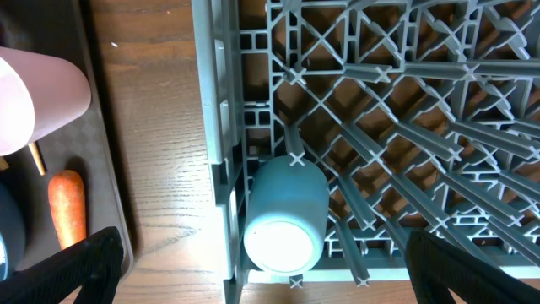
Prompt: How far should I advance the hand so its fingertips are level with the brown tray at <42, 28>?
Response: 19.6cm

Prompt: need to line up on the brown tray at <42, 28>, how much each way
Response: left by 20.5cm / up by 7.0cm

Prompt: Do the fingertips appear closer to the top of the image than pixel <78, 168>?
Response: no

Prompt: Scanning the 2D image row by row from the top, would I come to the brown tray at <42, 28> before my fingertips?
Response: yes

